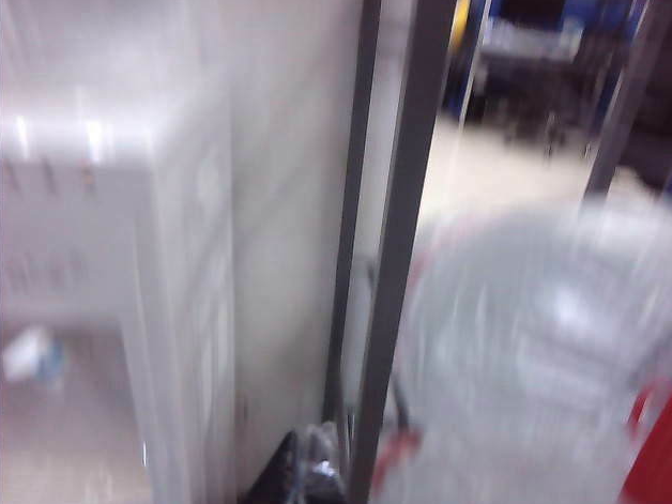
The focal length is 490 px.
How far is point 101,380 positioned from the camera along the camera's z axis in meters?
0.42

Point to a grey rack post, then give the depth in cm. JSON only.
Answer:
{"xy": [397, 242], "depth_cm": 30.3}

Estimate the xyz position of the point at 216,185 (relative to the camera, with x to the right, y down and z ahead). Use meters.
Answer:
(-0.121, -0.067, 0.496)

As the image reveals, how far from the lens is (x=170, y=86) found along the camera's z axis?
40.9 cm

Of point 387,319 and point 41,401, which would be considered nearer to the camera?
point 387,319

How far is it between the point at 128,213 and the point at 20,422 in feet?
0.98

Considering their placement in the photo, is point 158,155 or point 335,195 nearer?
point 158,155

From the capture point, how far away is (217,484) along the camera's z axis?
0.64 m

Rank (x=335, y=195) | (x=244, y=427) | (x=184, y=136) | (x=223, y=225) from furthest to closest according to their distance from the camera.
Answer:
(x=244, y=427), (x=335, y=195), (x=223, y=225), (x=184, y=136)

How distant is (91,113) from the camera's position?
0.33 m

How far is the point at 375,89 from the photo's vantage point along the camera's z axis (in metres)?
0.56

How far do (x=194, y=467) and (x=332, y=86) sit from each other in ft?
1.47

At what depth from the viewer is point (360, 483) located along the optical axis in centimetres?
42.7

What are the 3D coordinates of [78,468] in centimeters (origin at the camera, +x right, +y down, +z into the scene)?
(-26.6, 22.3, 51.0)

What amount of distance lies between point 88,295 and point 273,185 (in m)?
0.32

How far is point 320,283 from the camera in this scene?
730mm

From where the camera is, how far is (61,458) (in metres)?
0.52

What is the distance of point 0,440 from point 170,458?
7.69 inches
